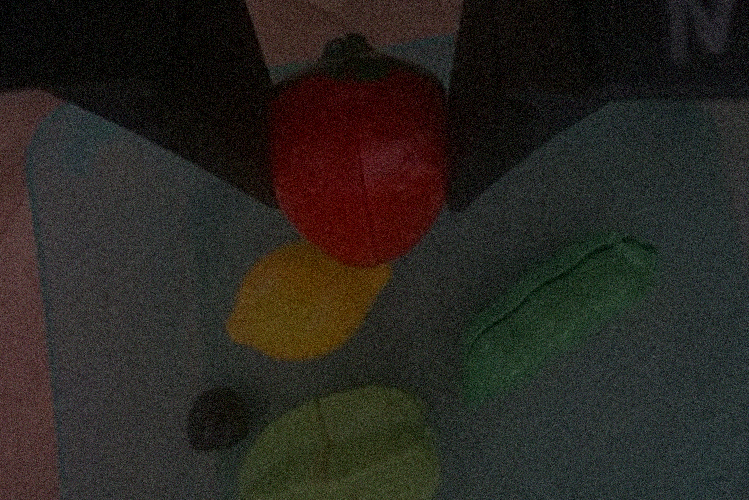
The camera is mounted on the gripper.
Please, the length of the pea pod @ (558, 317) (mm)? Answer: Around 81mm, longest side.
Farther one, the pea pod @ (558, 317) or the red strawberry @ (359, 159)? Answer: the pea pod
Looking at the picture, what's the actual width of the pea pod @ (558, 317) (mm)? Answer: 31mm or so.
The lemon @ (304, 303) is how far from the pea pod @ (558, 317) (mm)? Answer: Best guess: 88mm.
